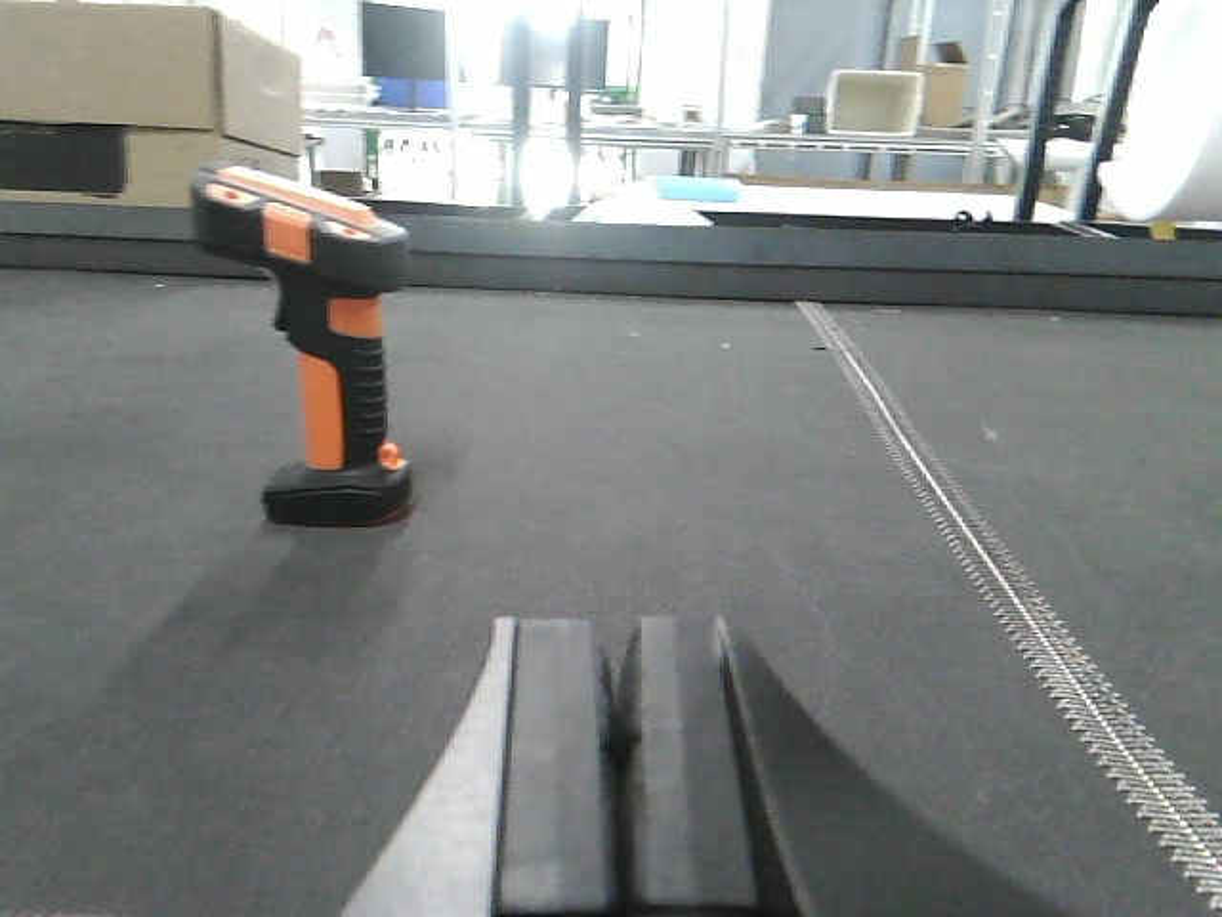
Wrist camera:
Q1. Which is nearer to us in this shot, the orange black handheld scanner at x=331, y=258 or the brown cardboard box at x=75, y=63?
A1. orange black handheld scanner

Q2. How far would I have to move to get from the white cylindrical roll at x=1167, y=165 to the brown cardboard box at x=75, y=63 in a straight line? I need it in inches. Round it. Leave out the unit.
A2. 60

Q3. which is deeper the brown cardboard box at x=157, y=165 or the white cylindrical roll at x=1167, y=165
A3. white cylindrical roll

